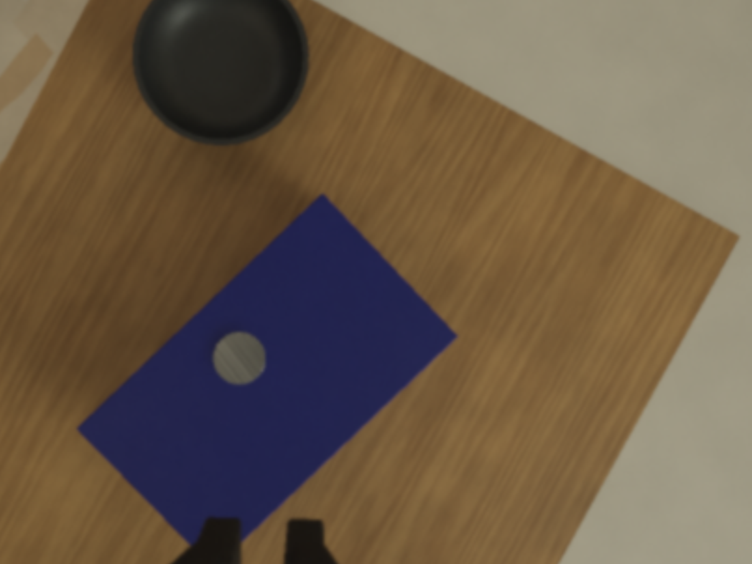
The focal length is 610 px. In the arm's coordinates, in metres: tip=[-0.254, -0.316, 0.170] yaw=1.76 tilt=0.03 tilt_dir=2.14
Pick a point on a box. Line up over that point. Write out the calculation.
Box: at (301, 394)
Where the gripper would land: (278, 400)
Gap right in the picture: about 0.011 m
Gap up in the picture: about 0.003 m
Picture right, in the arm's axes = (cos(yaw), sin(yaw)) = (cos(1.76), sin(1.76)) = (-0.188, 0.982)
Picture up, in the arm's axes = (-sin(yaw), cos(yaw)) = (-0.982, -0.188)
Move = gap right * picture right + gap up * picture up = 0.011 * (-0.188, 0.982) + 0.003 * (-0.982, -0.188) = (-0.005, 0.010) m
Goal = tip + move = (-0.254, -0.316) + (-0.005, 0.010) = (-0.259, -0.306) m
Distance to move = sqrt((-0.005)^2 + 0.010^2) = 0.011 m
Lined up before the move (within 0.02 m)? 0.011 < 0.02, so yes
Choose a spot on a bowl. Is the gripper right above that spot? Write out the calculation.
Bowl: at (221, 56)
Where the gripper would land: (278, 400)
Gap right in the picture: about -0.032 m
Gap up in the picture: about 0.168 m
Picture right, in the arm's axes = (cos(yaw), sin(yaw)) = (cos(1.76), sin(1.76)) = (-0.188, 0.982)
Picture up, in the arm's axes = (-sin(yaw), cos(yaw)) = (-0.982, -0.188)
Move = gap right * picture right + gap up * picture up = -0.032 * (-0.188, 0.982) + 0.168 * (-0.982, -0.188) = (-0.159, -0.063) m
Goal = tip + move = (-0.254, -0.316) + (-0.159, -0.063) = (-0.413, -0.379) m
Distance to move = sqrt((-0.159)^2 + (-0.063)^2) = 0.171 m
Lined up (within 0.02 m)? 0.171 >= 0.02, so no
